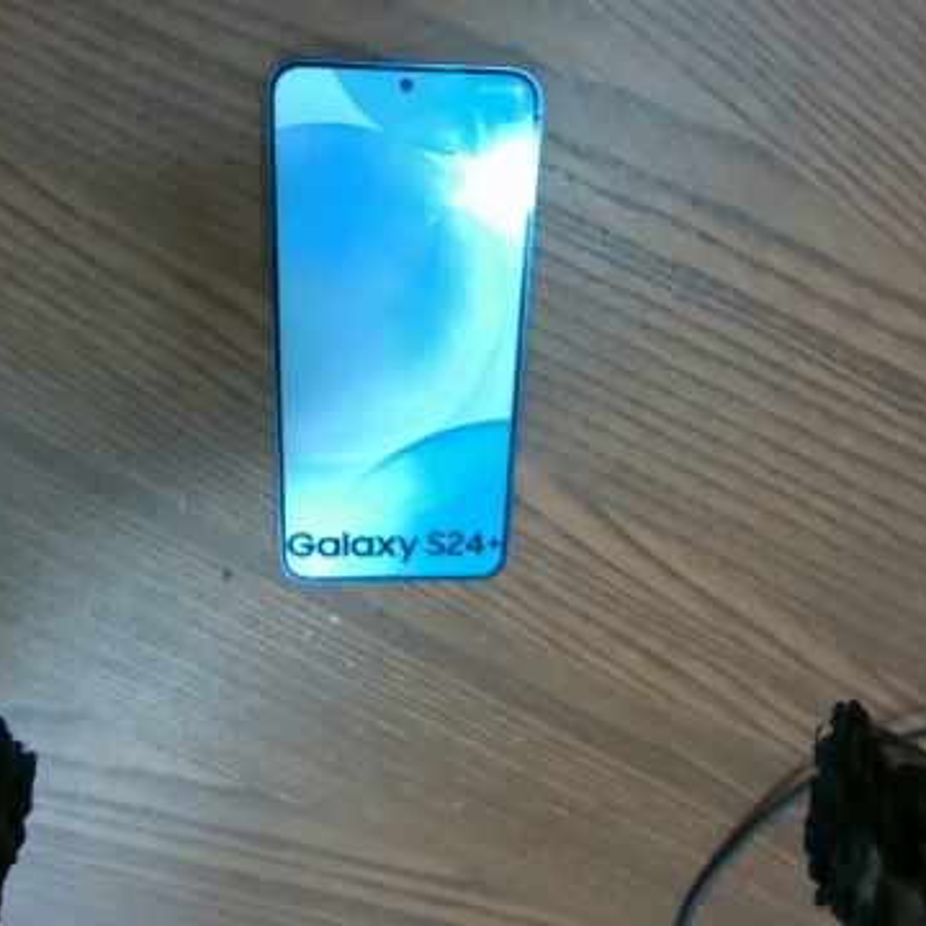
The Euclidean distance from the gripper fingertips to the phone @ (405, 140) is 185mm.
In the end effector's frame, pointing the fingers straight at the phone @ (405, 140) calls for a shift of 6mm left and 51mm up.
